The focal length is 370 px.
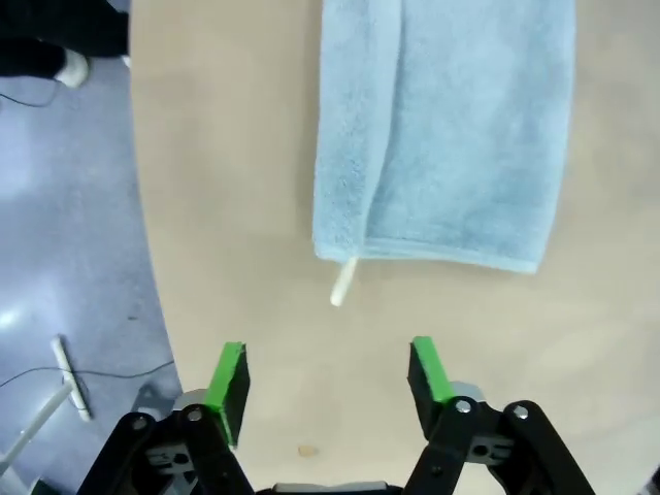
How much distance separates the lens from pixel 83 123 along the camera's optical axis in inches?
41.70

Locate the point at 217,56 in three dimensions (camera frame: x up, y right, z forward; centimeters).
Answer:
(11.7, -6.7, 19.5)

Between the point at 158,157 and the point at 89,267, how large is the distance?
1.321 m

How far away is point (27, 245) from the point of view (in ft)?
4.047

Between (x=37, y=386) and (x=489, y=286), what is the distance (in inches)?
89.10

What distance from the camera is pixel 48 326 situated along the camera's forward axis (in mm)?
1366

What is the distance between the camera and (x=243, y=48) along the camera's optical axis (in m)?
0.192

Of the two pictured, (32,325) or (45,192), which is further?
(32,325)

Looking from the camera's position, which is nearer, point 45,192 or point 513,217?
point 513,217

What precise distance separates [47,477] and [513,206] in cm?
334.1

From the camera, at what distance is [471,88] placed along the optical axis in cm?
19.3

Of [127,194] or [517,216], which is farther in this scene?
[127,194]

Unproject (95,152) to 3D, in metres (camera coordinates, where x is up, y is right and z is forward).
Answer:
(0.354, -0.812, 1.093)

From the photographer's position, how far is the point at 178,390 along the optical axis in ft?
4.673

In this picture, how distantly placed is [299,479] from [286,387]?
122 mm

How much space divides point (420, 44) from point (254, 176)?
4.95 inches

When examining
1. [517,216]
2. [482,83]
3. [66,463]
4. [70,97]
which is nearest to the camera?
[482,83]

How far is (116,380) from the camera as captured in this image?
4.717 ft

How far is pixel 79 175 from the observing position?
1.124 metres

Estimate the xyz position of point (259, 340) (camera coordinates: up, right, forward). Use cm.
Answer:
(-6.2, -5.0, 26.0)

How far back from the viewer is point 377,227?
0.744 feet

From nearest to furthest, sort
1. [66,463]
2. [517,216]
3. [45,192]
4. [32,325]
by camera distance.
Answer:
[517,216], [45,192], [32,325], [66,463]

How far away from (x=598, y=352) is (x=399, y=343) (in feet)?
0.590
